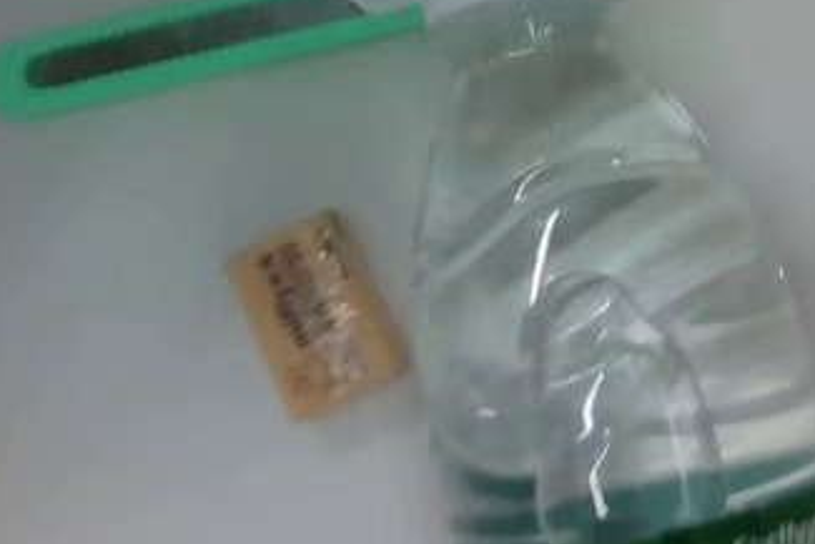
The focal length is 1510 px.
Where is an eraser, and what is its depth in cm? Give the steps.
Pixel: (307, 294)
Opposite edges: (279, 234), (354, 399)
Size in pixels = √((354 − 279)² + (399 − 234)²) = 181 px
Real size ≈ 3.1 cm
Depth = focal length × real size ÷ size in pixels = 1510 × 3.1 ÷ 181 = 25.9 cm
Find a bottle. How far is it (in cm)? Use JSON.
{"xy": [635, 455], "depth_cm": 21.2}
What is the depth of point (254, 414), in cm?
27.5
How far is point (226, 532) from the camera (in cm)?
27.3
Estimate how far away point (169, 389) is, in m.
0.279
